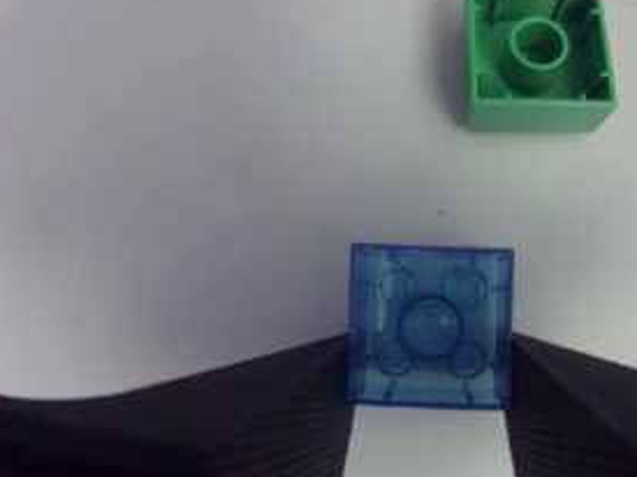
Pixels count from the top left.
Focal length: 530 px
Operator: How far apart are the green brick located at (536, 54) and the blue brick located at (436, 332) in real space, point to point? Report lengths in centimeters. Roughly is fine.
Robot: They're about 7 centimeters apart.
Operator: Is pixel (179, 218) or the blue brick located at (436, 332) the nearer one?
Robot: The blue brick located at (436, 332) sits closer.
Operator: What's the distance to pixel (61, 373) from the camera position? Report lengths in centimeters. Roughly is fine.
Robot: Approximately 14 centimeters.
